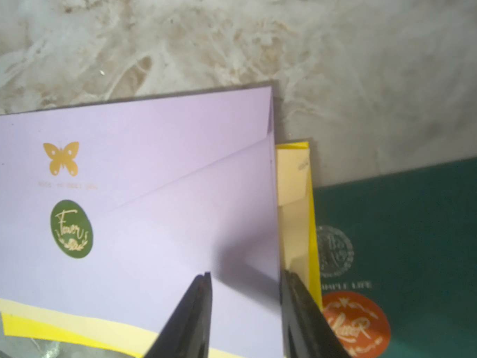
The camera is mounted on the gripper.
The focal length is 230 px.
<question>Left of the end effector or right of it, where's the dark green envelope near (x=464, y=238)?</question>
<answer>right</answer>
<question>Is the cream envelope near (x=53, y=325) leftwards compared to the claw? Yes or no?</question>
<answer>yes</answer>
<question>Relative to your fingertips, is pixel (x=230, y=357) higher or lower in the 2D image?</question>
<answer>lower</answer>
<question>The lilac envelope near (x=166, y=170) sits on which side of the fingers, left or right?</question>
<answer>left</answer>
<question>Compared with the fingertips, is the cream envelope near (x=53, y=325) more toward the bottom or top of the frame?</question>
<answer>bottom</answer>
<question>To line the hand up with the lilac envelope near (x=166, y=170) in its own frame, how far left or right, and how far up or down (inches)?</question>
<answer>1.4 in to the left; 1.5 in up</answer>
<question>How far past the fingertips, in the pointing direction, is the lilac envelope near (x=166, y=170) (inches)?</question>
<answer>0.9 in</answer>
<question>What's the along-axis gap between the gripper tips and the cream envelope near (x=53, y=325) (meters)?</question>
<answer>0.021 m</answer>
